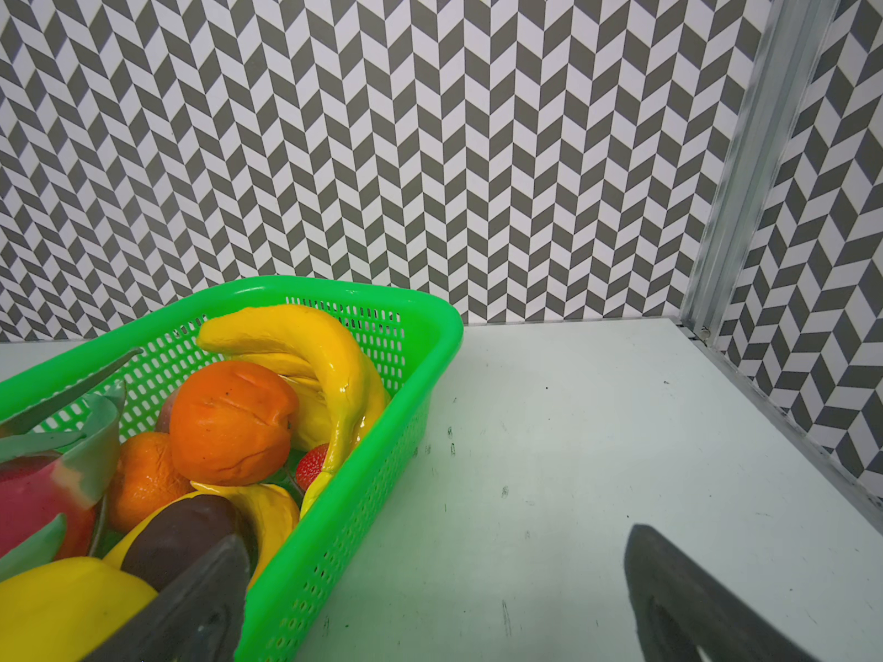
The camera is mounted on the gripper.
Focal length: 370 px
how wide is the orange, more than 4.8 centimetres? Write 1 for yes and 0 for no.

1

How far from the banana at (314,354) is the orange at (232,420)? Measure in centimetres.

I'd say 6.1 centimetres.

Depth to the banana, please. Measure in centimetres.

Roughly 24.1 centimetres.

